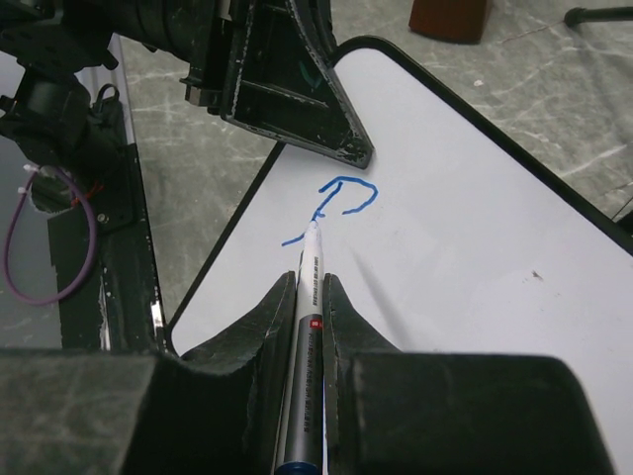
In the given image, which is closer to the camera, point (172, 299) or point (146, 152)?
point (172, 299)

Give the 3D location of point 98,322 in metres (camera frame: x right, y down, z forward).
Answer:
(-0.252, 0.096, 0.430)

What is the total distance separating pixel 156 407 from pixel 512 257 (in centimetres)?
19.7

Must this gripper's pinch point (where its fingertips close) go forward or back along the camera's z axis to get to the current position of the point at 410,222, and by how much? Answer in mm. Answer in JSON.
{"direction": "forward", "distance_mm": 68}

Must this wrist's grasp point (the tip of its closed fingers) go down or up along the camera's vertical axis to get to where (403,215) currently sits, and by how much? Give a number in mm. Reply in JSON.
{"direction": "up", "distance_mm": 30}

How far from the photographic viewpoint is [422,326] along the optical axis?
0.227 meters

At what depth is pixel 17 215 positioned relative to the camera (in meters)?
0.492

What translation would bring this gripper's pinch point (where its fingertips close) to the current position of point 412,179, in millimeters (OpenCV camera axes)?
(54, -49, 62)

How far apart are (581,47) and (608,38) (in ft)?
0.110

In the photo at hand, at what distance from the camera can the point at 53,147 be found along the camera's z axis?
39.4 cm

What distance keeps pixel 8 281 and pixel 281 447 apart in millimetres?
526

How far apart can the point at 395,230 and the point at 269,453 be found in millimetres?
158

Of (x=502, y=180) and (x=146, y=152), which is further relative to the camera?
(x=146, y=152)

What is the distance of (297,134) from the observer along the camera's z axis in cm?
22.3

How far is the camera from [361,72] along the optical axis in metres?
0.208

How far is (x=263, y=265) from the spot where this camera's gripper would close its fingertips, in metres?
0.126

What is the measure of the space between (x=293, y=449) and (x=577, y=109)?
49.6cm

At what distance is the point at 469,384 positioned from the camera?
0.033 m

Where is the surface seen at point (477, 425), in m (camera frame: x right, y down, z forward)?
(0.012, 0.015, 0.031)

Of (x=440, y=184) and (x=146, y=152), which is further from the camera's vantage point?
(x=146, y=152)

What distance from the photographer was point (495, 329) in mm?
210

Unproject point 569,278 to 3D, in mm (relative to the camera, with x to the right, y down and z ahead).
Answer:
(121, 21, 190)

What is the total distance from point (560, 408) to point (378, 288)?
204 mm

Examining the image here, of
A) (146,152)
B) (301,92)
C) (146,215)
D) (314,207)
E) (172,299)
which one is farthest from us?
(146,152)

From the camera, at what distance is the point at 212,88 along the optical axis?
0.213 metres

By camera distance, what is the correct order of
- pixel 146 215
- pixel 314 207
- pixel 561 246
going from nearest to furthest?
pixel 561 246 < pixel 314 207 < pixel 146 215

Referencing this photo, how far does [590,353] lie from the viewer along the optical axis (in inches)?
7.62
